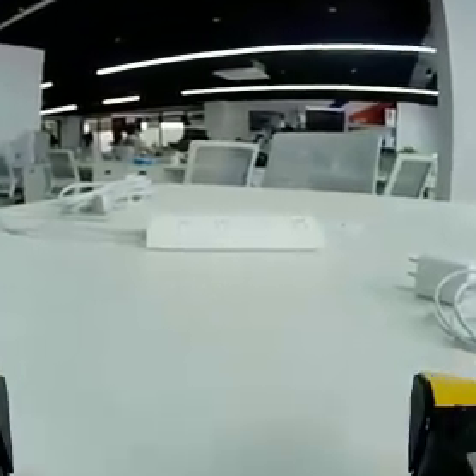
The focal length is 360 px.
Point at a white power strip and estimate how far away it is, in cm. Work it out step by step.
Pixel: (172, 233)
Edge pixels: (148, 232), (322, 234)
Apparent size = √((322 - 148)² + (234 - 232)²) = 174 px
Physical size ≈ 20.1 cm
Distance = focal length × physical size / apparent size = 360 × 20.1 / 174 = 41.6 cm
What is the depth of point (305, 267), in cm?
34.2
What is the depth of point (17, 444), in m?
0.109
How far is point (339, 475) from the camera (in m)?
0.102
